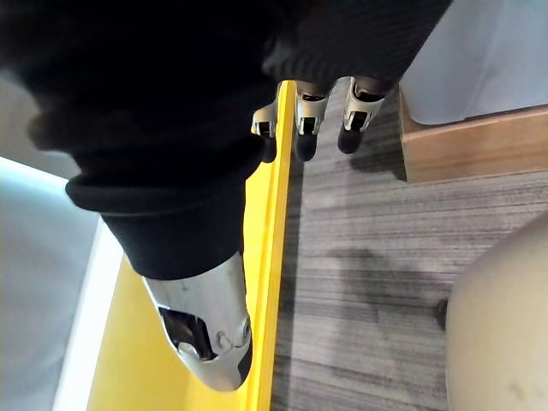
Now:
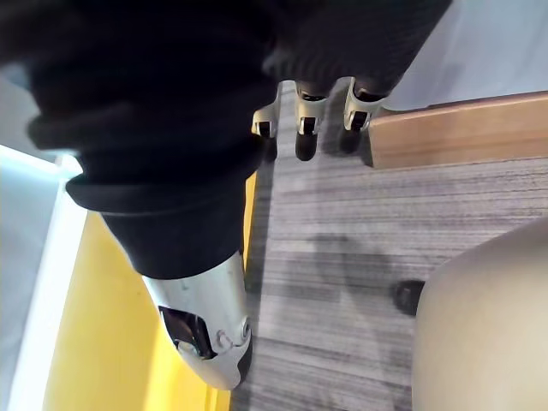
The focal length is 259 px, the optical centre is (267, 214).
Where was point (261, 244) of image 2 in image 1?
[292, 262]
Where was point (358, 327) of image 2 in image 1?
[399, 349]
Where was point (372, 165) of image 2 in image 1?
[405, 179]
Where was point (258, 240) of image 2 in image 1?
[289, 257]
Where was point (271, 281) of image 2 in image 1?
[304, 299]
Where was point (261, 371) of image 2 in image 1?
[297, 394]
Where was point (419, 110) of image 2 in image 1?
[456, 122]
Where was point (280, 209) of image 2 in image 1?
[310, 226]
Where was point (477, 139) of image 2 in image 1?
[519, 148]
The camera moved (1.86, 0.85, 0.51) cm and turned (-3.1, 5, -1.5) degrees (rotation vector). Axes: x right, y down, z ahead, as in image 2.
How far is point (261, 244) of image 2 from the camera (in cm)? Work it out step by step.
Same point in image 1: (292, 262)
Lens distortion: small
With the camera's turn undone = (292, 262) rotated by (3.1, -5, 1.5) degrees = (268, 248)
Disparity in x = 268 - 261 = 7 px, too small to triangulate
Depth by eye ≈ 66.8 cm
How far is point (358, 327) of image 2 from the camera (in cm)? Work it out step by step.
Same point in image 1: (399, 349)
Lens distortion: small
With the camera's turn undone = (399, 349) rotated by (3.1, -5, 1.5) degrees = (366, 330)
Disparity in x = 366 - 358 = 8 px, too small to triangulate
Depth by eye ≈ 53.1 cm
